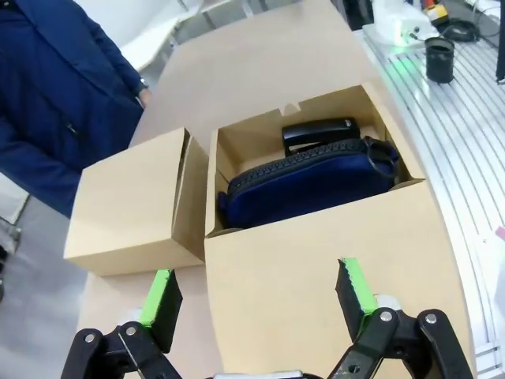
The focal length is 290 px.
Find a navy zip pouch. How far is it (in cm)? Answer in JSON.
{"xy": [344, 171], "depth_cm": 28.3}
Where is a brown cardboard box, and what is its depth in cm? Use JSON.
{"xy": [140, 224], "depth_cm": 35.1}
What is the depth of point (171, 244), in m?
0.335
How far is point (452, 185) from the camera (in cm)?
44.0
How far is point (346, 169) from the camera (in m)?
0.281
